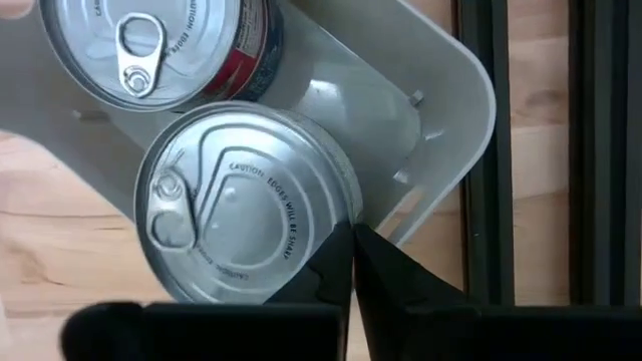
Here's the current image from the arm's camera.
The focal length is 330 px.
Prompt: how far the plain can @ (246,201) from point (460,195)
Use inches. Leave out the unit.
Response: 4.8

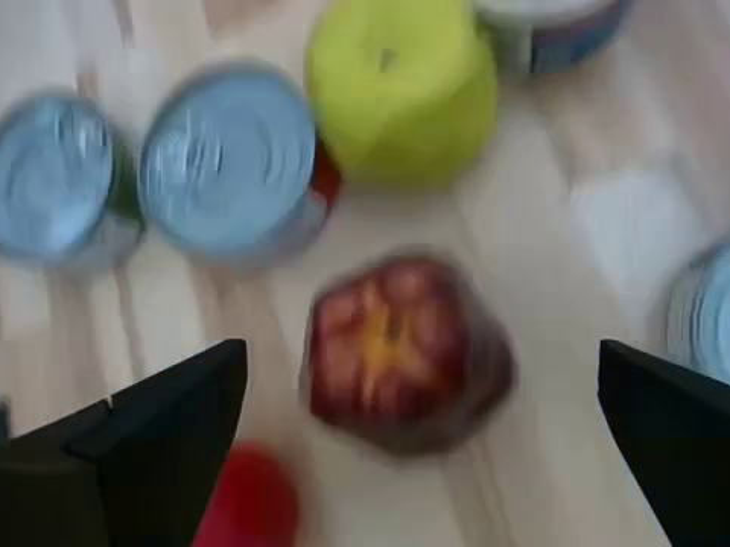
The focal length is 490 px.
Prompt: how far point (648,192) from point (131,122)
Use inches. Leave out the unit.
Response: 10.2

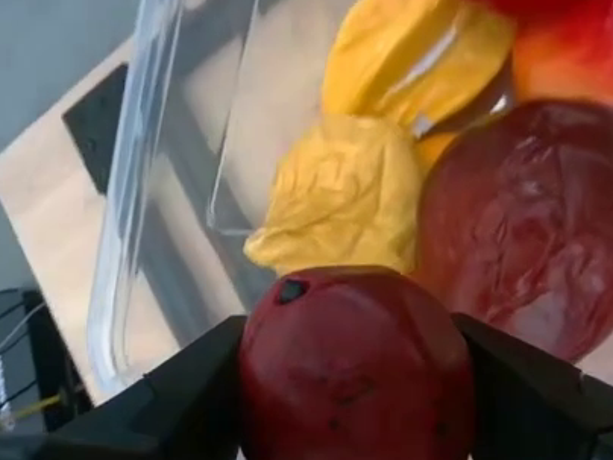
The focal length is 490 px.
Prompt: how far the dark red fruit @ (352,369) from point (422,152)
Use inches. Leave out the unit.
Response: 5.4

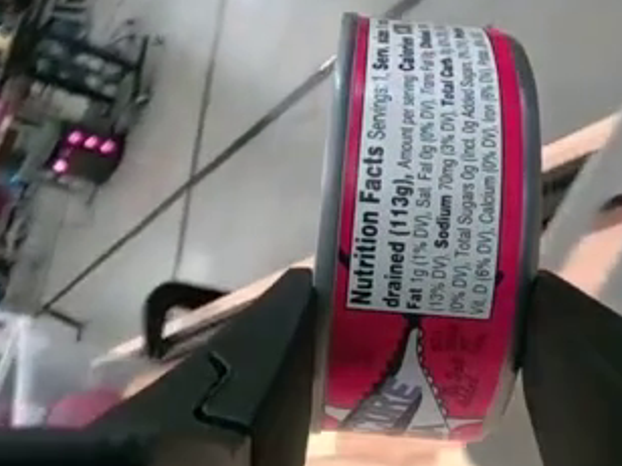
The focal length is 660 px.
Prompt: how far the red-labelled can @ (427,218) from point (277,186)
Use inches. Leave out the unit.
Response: 96.8

